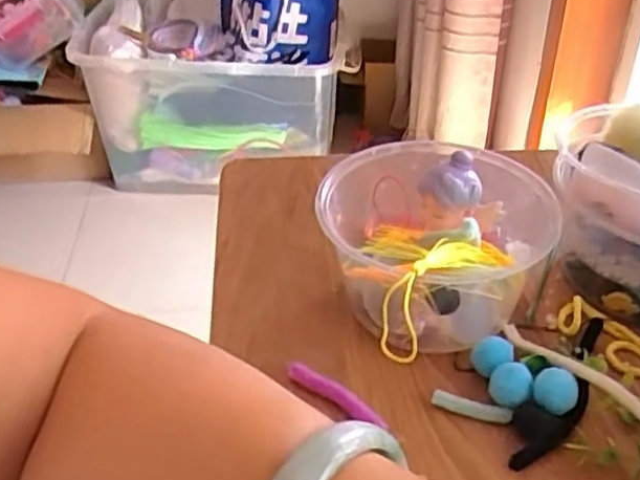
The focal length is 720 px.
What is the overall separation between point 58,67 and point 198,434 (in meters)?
1.511

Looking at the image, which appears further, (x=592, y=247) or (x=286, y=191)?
(x=286, y=191)

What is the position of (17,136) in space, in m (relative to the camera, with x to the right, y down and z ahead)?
(-0.598, -0.208, 1.576)

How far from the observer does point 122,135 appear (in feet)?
5.257

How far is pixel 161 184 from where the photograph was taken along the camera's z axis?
1.660m

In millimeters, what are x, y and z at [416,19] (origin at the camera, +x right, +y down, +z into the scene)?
(197, -447, 1454)

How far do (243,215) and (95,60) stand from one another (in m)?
1.147

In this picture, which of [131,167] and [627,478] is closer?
[627,478]

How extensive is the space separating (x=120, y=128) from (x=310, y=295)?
129.3cm

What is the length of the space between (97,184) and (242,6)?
521mm

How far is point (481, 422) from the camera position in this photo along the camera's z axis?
0.310 m

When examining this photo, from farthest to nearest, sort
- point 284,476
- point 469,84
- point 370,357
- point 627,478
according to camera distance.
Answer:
point 469,84, point 370,357, point 627,478, point 284,476

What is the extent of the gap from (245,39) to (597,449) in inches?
51.62

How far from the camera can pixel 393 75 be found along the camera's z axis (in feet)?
5.651

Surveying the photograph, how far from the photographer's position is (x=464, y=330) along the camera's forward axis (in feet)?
1.161

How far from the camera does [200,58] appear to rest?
1504mm

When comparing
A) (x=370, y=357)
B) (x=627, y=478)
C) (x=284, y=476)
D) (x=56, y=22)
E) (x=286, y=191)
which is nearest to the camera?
(x=284, y=476)

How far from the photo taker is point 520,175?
36.3 cm

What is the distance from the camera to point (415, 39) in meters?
1.504

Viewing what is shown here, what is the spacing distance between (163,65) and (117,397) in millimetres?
1324

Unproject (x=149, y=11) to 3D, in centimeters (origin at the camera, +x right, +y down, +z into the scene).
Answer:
(-36.7, -50.4, 167.7)

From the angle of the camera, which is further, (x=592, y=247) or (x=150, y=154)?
(x=150, y=154)

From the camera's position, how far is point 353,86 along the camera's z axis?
1807 mm
